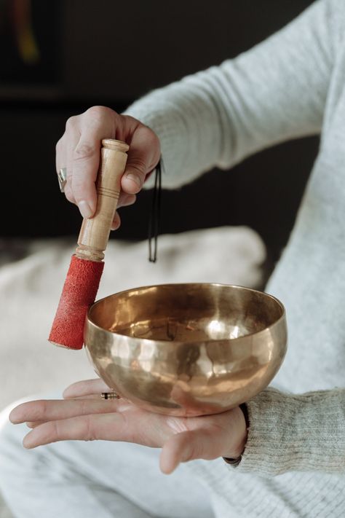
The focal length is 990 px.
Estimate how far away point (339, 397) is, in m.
0.84
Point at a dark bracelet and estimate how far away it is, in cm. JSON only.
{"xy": [247, 423], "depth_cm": 79.4}
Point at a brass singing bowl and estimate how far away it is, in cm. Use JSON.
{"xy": [186, 346], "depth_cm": 71.1}
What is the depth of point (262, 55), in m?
1.15
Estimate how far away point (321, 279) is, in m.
1.02
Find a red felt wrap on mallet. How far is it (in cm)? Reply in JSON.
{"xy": [76, 302], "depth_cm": 81.2}
